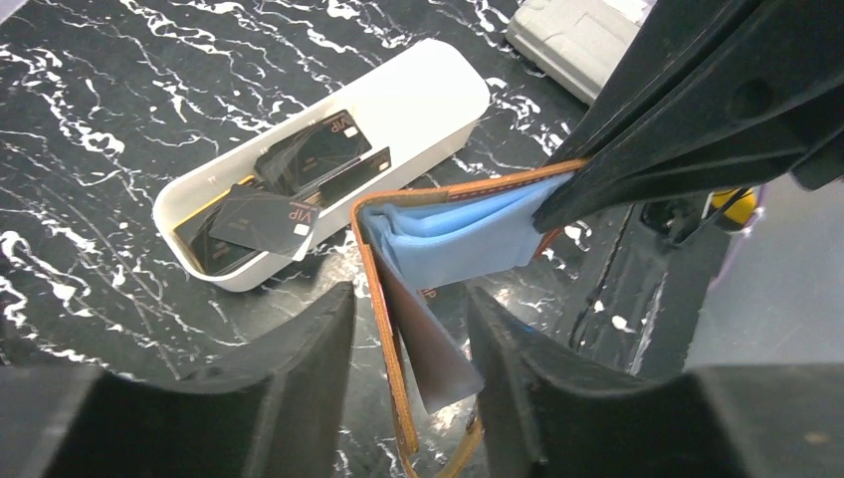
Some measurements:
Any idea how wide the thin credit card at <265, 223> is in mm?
Just about 54 millimetres.
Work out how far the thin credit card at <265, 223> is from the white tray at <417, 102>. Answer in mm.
Approximately 209 millimetres.
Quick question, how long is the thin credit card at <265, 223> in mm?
Maybe 86 millimetres.
